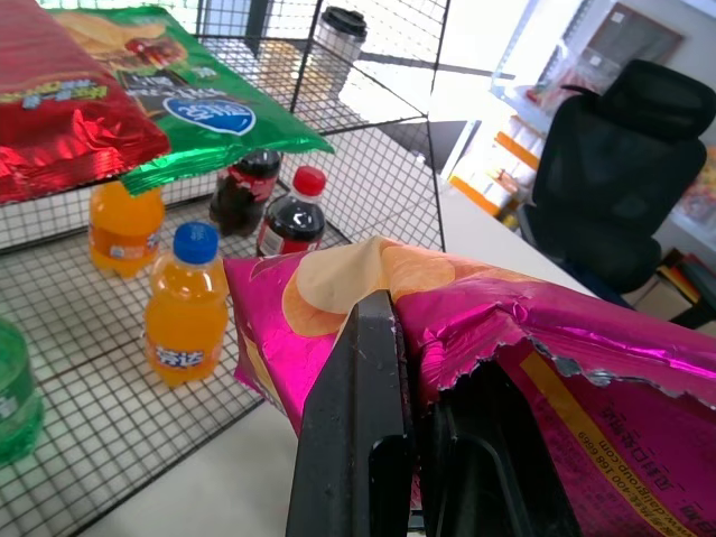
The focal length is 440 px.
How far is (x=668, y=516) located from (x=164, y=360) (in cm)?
33.0

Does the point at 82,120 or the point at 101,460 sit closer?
the point at 82,120

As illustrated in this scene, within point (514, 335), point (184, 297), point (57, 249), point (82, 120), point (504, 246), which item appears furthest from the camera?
point (504, 246)

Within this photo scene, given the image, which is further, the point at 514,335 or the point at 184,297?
the point at 184,297

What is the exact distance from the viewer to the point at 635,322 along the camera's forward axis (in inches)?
2.71

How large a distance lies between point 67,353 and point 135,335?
52mm

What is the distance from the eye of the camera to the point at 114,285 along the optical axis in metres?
0.414

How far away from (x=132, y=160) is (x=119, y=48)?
14.6 cm

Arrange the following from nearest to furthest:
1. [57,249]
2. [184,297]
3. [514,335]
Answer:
[514,335] → [184,297] → [57,249]

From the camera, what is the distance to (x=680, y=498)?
3.07 inches

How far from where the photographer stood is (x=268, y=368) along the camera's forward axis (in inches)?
5.19

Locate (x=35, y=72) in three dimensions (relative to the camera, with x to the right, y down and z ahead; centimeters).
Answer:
(-14.3, -8.7, 19.3)

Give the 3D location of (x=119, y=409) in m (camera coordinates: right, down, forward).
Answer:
(-0.186, 0.110, 0.341)

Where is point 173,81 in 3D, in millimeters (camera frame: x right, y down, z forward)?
(-119, -121, 282)

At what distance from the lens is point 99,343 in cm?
37.1

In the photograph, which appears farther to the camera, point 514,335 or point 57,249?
point 57,249

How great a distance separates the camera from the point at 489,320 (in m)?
0.068

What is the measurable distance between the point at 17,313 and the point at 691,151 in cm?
152.9

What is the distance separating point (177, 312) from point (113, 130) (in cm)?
15.1

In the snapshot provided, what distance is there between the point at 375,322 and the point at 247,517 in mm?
308

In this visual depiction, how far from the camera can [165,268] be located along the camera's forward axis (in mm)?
298

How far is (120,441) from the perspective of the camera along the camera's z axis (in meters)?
0.326

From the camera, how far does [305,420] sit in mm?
63
